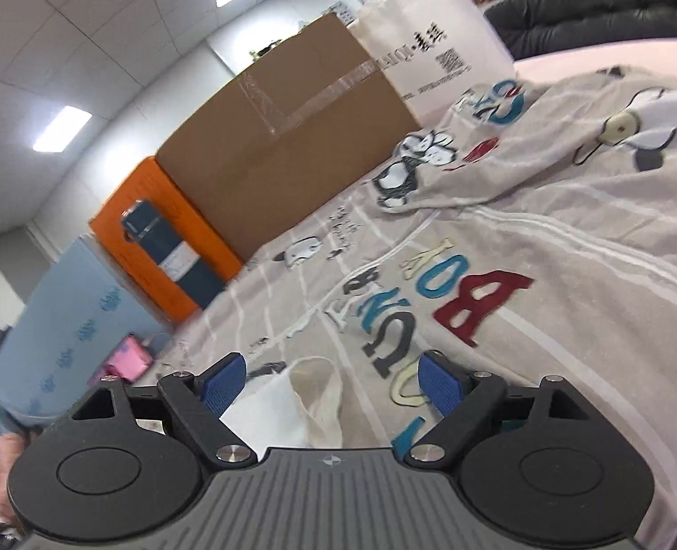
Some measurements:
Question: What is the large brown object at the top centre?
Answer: It is a cardboard box.

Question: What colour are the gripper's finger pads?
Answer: The gripper's finger pads are blue.

Question: How far does the grey printed bedsheet @ [540, 267] lie from the point of view of this shot (millimetres)? Leave out the unit.
Answer: 141

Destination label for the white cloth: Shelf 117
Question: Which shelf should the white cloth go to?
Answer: Shelf 117

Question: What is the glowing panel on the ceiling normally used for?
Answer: It is used for lighting the room.

Question: How far is the spot at pixel [177, 414] from me, looking through this camera (millimetres)? Leave out the unit.
Answer: 63

